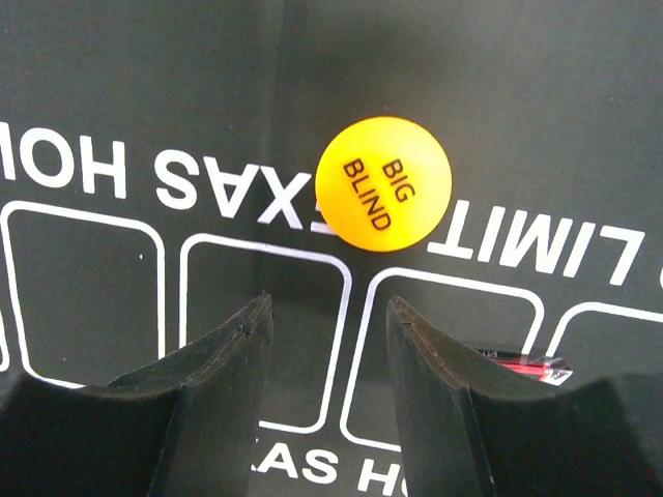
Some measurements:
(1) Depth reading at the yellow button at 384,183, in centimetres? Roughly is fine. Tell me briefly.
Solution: In camera coordinates, the yellow button at 384,183 has a depth of 15 cm.
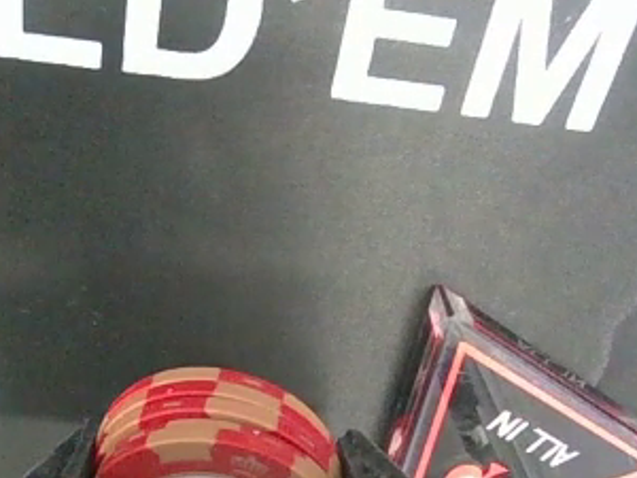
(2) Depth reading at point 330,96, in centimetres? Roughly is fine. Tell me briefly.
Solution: In camera coordinates, point 330,96 has a depth of 13 cm.
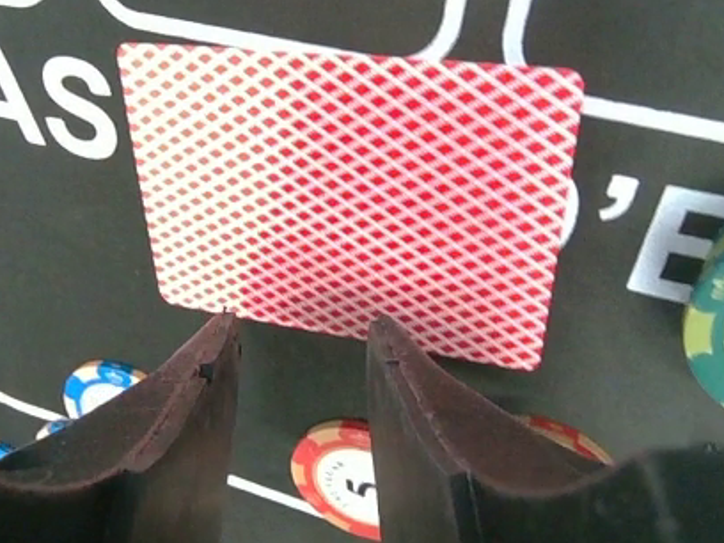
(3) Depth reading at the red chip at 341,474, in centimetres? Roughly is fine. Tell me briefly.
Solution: In camera coordinates, the red chip at 341,474 has a depth of 18 cm.
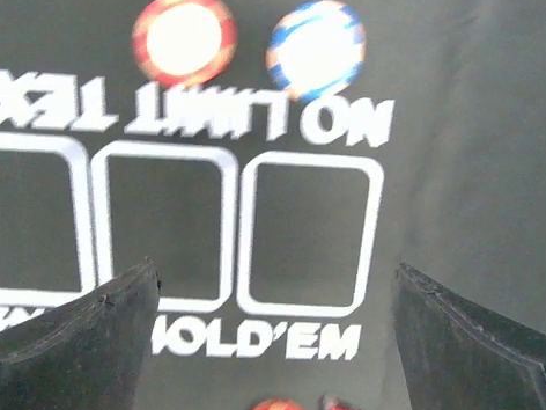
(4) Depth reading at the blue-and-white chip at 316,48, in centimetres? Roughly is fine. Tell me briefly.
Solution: In camera coordinates, the blue-and-white chip at 316,48 has a depth of 21 cm.
